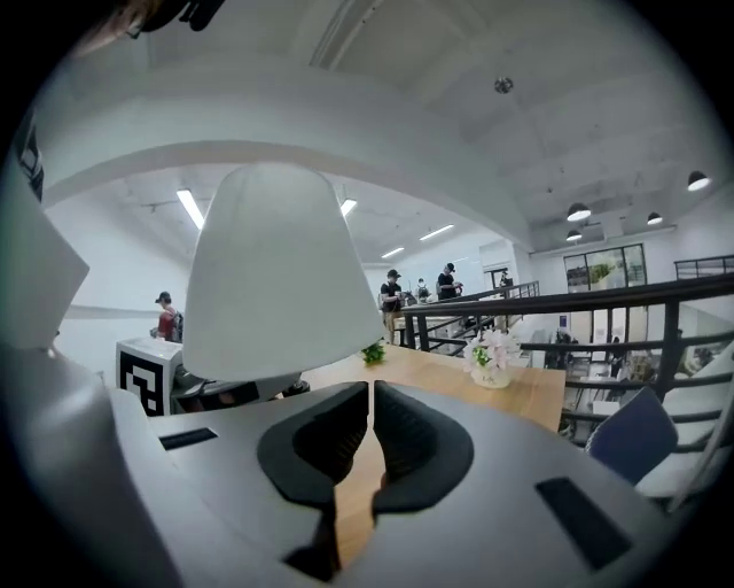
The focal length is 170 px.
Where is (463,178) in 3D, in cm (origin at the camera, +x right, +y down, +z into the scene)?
(137.2, -171.6, 207.2)

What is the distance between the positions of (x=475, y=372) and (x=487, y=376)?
0.153ft

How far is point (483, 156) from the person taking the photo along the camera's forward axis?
92.91 inches

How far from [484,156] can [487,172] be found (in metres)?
0.323

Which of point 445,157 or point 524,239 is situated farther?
point 524,239

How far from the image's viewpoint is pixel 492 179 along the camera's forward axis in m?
2.661

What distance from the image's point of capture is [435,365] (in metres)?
0.802

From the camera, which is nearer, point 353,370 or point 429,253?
point 353,370

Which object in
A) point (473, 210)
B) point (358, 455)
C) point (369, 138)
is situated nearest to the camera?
point (358, 455)

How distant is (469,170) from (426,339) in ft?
8.941

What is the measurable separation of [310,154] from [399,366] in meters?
1.585

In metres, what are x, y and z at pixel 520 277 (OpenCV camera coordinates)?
(4.645, -0.579, 4.378)

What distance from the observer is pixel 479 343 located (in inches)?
20.36

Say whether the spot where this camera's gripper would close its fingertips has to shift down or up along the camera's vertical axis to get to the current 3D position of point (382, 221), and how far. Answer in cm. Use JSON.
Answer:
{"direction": "up", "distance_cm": 240.2}

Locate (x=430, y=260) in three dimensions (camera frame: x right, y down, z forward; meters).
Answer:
(2.106, -1.245, 5.771)

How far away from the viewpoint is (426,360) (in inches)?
35.59

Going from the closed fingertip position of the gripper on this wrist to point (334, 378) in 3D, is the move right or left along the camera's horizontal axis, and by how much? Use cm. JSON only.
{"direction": "left", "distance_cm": 17.0}

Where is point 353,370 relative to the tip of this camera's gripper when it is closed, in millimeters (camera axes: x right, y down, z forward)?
(-80, 349, 789)

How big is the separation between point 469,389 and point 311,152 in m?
1.704

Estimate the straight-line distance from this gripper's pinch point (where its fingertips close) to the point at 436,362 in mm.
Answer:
865

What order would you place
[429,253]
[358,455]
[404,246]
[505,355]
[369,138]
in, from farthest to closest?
[404,246] → [429,253] → [369,138] → [505,355] → [358,455]

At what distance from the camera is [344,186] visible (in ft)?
11.157

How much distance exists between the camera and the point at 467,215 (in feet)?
7.804

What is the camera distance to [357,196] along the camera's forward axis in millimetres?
3838

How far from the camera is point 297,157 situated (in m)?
1.075

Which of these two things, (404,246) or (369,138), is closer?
(369,138)

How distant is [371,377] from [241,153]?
1.711 metres
